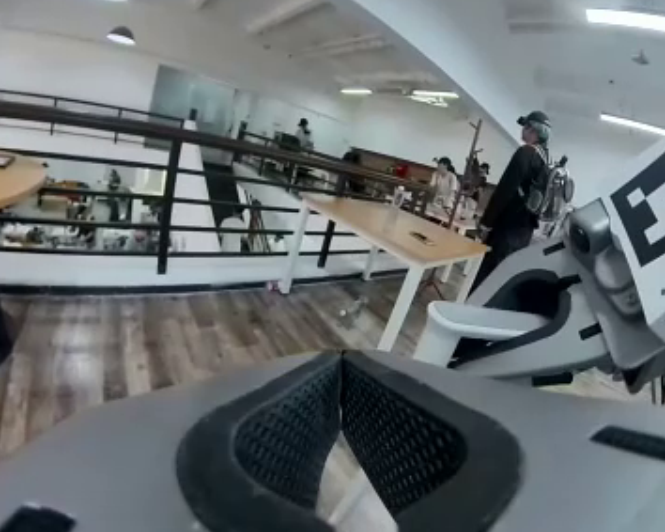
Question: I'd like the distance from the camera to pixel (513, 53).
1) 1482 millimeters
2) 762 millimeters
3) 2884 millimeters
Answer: 3) 2884 millimeters

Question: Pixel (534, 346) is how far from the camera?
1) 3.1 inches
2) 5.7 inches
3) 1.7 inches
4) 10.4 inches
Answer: 2) 5.7 inches

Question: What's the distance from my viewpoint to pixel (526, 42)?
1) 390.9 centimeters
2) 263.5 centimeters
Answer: 2) 263.5 centimeters

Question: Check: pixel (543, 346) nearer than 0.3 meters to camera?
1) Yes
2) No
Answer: 1) Yes

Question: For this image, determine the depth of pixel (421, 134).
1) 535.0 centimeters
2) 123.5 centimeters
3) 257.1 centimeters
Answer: 1) 535.0 centimeters

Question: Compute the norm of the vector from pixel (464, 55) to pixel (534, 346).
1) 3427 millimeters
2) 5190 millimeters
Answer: 1) 3427 millimeters

